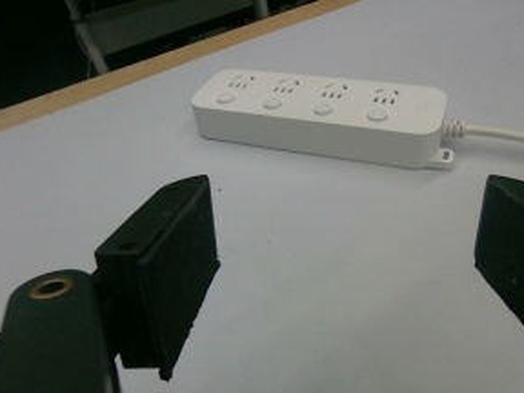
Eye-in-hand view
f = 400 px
**Question:** distance from camera to the white power strip at pixel x=359, y=120 (inches)?
**Answer:** 11.2in.

**Question:** What's the span of the white power strip at pixel x=359, y=120 along its longest direction (inches)?
**Answer:** 7.6in.

